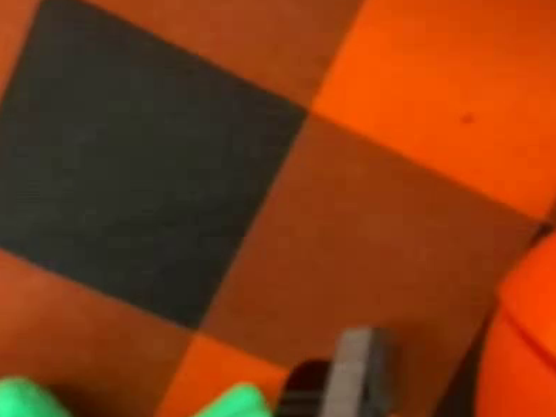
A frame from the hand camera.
**Question:** Find the distance between the spot at (277, 114) and the camera.
**Answer:** About 16.7 cm.

**Question:** Tell me how far into the scene the spot at (305, 331) sits, measured from the camera.
**Answer:** About 17.5 cm.

**Question:** Depth reading at the spot at (490, 268)?
**Answer:** About 17.0 cm.

**Question:** Can you tell how far the spot at (318, 355) is from the camera?
**Answer:** About 17.5 cm.

**Question:** Estimate how far from the lens the spot at (409, 247) is.
**Answer:** About 17.0 cm.

